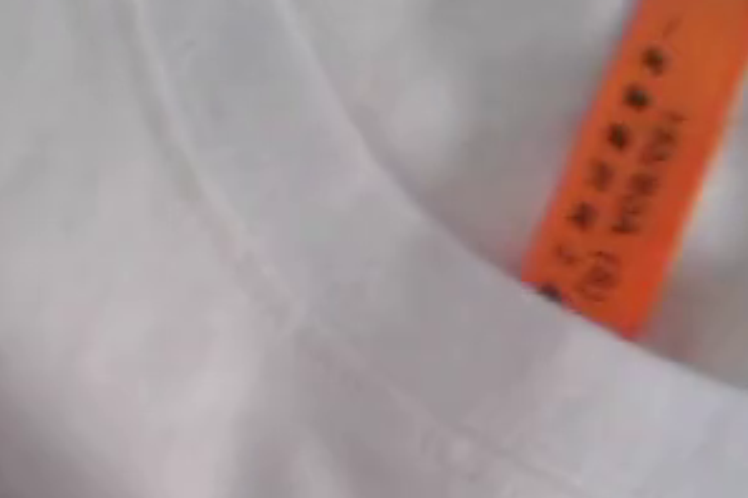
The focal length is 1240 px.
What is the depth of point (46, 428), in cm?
14.8
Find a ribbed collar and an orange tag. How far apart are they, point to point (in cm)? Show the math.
Ribbed collar: at (482, 348), depth ≈ 14.8 cm
Orange tag: at (653, 144), depth ≈ 14.9 cm
Offset across the image ≈ 3.2 cm
Depth offset = 14.9 - 14.8 = 0.1 cm
Straight-line distance = sqrt(offset across the image^2 + depth offset^2) = sqrt(3.2^2 + 0.1^2) = 3.2 cm
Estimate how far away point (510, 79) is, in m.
0.150
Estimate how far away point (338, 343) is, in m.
0.149
